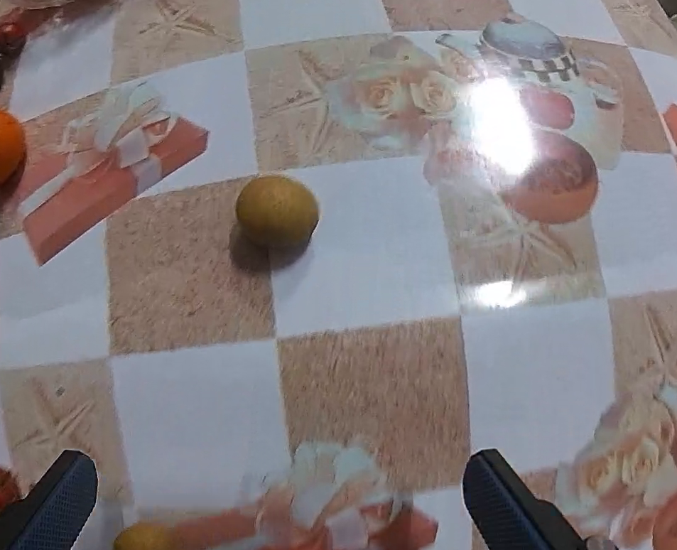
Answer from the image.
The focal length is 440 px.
For the spot at (323, 133) versus the spot at (200, 513), closer to the camera is the spot at (200, 513).
The distance between the lens and the spot at (180, 403) is fifteen centimetres.
In camera coordinates, the spot at (445, 472) has a depth of fifteen centimetres.
The spot at (307, 399) lies at roughly fifteen centimetres from the camera.
The camera is separated from the spot at (558, 497) by fourteen centimetres.
A string stretched from the spot at (180, 403) to the spot at (445, 472) would measure ten centimetres.
From the lens, the spot at (632, 521) is about fourteen centimetres away.
